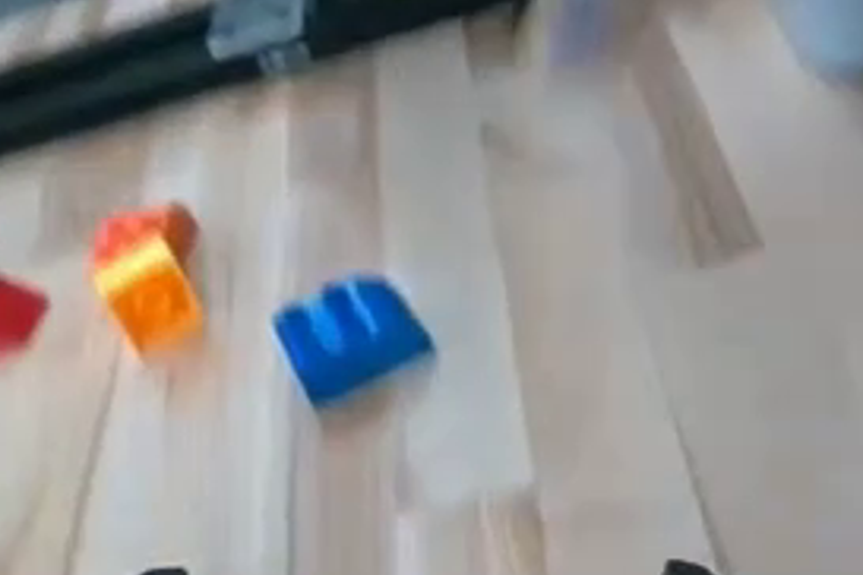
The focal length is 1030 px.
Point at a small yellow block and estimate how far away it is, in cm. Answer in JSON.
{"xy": [143, 289], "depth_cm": 40.0}
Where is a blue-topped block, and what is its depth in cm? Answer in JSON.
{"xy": [349, 333], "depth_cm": 35.1}
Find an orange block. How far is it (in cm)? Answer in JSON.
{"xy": [165, 222], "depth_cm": 43.7}
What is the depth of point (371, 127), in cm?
47.0
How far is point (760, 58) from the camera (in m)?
0.413
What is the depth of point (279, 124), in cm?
49.8
